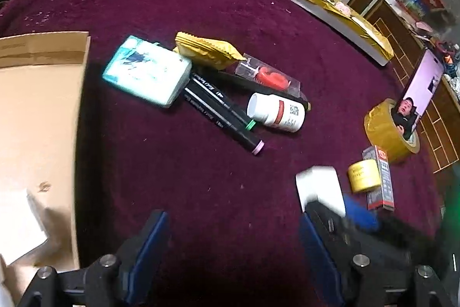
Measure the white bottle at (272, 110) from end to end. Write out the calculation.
Actual size ≈ 6.2 cm
Edges: (248, 103), (303, 120)
Apparent size = √((303 - 248)² + (120 - 103)²) = 58 px
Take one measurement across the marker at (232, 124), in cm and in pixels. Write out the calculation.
Actual size ≈ 9.6 cm
Edges: (185, 87), (262, 148)
Apparent size = √((262 - 185)² + (148 - 87)²) = 98 px
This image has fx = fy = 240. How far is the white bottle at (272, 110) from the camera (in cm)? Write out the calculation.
Distance = focal length × actual size / apparent size = 240 × 6.2 / 58 = 25.7 cm
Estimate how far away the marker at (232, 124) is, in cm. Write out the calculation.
Distance = focal length × actual size / apparent size = 240 × 9.6 / 98 = 23.5 cm
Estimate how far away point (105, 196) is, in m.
0.164
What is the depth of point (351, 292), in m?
0.060
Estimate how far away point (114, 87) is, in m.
0.208
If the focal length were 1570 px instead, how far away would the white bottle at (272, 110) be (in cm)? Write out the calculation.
Distance = focal length × actual size / apparent size = 1570 × 6.2 / 58 = 167.8 cm
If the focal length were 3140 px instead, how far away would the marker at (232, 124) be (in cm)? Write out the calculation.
Distance = focal length × actual size / apparent size = 3140 × 9.6 / 98 = 307.6 cm
